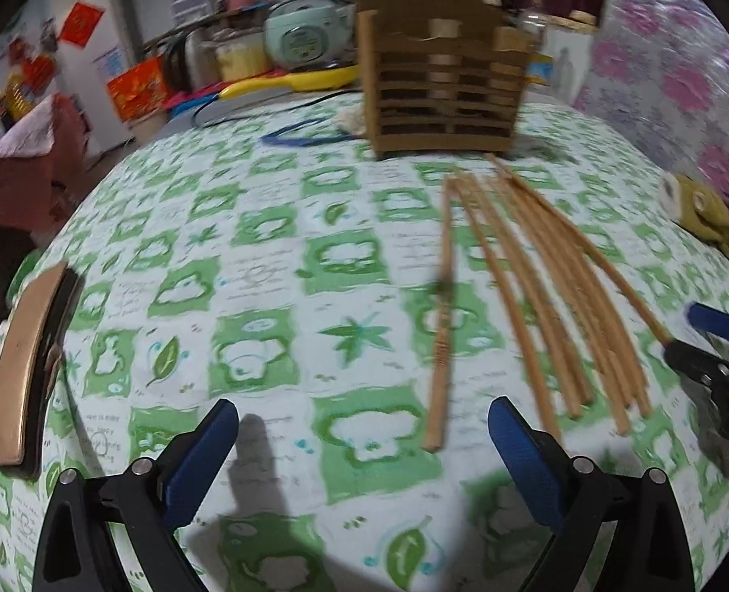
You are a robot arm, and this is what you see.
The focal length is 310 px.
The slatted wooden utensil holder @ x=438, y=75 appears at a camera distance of 7.9 inches.
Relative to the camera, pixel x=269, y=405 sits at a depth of 4.6 inches.
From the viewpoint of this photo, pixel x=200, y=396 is 4.6 inches away.
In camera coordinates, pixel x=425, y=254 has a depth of 6.8 inches.
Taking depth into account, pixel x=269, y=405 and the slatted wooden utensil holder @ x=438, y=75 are 10.3 inches apart.
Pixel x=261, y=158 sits 10.4 inches from the camera.
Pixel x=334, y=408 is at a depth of 4.6 inches.
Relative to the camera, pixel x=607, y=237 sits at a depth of 7.3 inches.
